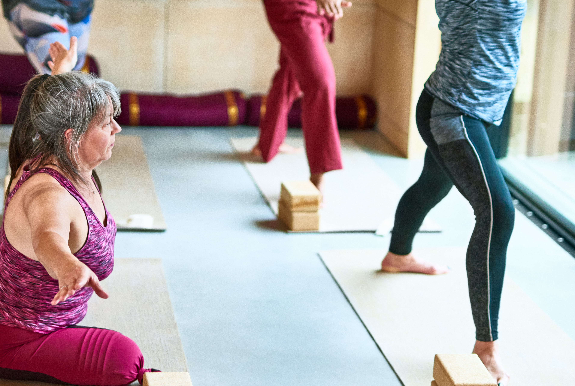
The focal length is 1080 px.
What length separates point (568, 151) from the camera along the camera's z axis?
16.6 feet

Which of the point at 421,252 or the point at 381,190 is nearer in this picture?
the point at 421,252

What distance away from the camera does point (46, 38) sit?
5290 millimetres

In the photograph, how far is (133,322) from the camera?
3544 millimetres

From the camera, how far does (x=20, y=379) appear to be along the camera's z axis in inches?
120

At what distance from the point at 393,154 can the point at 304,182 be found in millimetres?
1356

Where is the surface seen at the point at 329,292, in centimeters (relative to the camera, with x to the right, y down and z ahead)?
(15, 36, 397)

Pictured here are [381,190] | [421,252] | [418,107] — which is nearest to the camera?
[418,107]

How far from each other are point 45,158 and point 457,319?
1603mm

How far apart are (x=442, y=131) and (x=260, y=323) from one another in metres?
0.91

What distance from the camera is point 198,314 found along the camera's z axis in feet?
12.1

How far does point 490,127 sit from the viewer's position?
5540 millimetres

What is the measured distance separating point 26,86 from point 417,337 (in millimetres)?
1536

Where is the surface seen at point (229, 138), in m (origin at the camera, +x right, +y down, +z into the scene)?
(-0.33, -0.31, 6.19)

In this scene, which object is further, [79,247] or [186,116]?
[186,116]

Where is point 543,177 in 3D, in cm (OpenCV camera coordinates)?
(122, -7, 526)

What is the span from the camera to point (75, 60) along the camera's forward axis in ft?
11.5

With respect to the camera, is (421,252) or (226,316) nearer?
(226,316)

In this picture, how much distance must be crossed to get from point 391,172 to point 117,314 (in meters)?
2.42

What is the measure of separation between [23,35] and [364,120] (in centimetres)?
217

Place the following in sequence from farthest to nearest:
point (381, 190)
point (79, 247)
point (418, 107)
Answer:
point (381, 190) → point (418, 107) → point (79, 247)

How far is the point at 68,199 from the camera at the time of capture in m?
2.77

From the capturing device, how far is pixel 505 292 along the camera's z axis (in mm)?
4029
